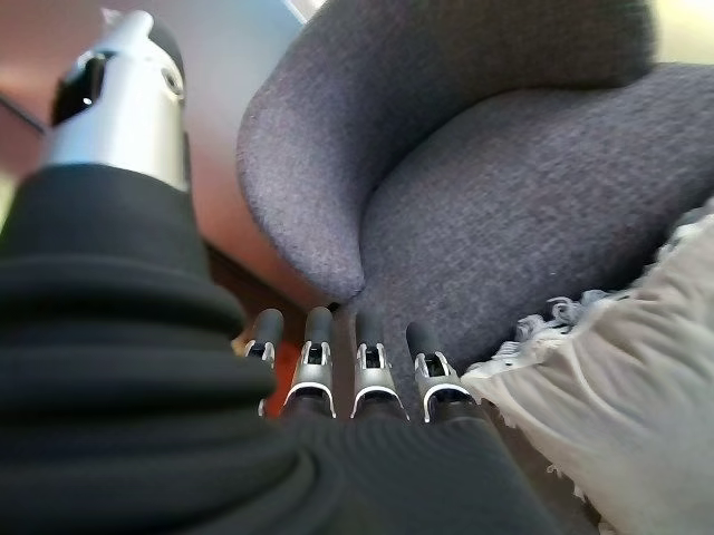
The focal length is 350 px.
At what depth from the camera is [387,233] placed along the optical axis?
695mm

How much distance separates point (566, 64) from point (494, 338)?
487 mm

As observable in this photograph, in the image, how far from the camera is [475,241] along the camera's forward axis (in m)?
0.51

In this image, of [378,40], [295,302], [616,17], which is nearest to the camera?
[616,17]

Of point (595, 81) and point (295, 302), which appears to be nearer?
point (595, 81)

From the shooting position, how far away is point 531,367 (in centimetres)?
39.6

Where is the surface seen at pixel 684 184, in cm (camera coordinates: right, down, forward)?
(38.8, -6.6, 39.3)

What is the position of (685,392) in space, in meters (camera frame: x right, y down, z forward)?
(0.326, 0.137, 0.327)

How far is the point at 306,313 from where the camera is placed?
141.9 centimetres

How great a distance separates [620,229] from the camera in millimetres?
409

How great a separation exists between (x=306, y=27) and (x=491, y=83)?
0.47 metres

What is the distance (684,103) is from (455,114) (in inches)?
18.42

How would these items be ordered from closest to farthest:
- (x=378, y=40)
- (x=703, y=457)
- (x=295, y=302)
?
(x=703, y=457), (x=378, y=40), (x=295, y=302)

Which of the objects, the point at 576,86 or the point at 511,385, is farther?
the point at 576,86

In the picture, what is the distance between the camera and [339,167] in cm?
85.6

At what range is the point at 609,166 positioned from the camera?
444 millimetres

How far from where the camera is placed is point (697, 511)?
0.36m

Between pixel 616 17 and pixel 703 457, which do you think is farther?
pixel 616 17

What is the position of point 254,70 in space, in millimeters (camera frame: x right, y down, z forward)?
(-221, -500, 1016)

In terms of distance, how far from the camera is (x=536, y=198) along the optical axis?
48.8cm

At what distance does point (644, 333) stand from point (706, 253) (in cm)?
9.8

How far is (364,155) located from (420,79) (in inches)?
8.36
